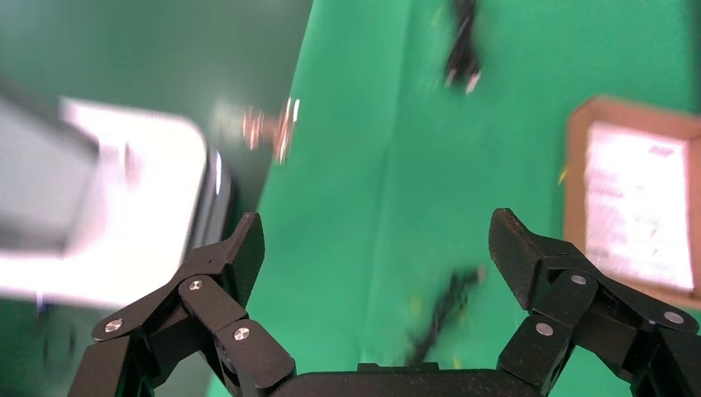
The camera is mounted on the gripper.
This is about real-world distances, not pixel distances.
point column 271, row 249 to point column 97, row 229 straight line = 0.210 metres
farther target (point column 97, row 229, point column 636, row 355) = point column 97, row 229
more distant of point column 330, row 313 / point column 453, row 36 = point column 453, row 36
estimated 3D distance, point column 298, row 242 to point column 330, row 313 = 0.094 metres
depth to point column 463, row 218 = 0.475 metres
